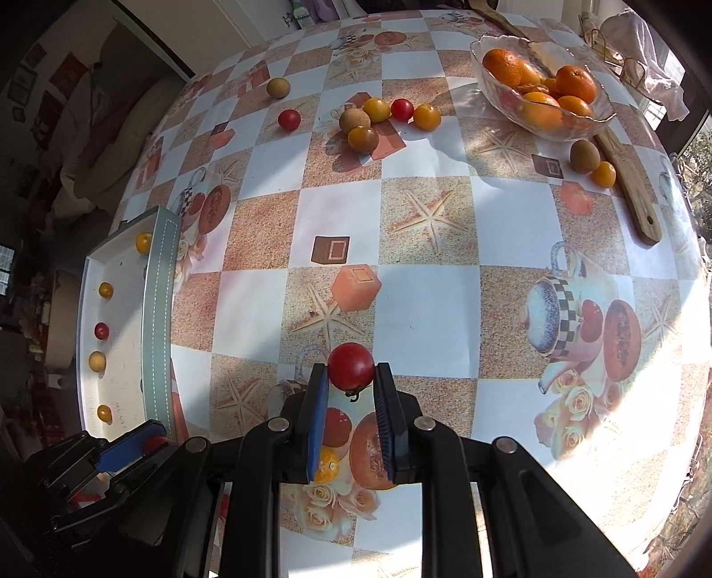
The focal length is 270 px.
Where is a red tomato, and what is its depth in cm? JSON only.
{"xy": [349, 366], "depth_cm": 11.5}
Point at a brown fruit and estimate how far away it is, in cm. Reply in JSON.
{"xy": [354, 117], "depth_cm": 17.6}
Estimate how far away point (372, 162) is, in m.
0.187
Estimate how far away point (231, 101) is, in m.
0.274
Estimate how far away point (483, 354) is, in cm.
14.2
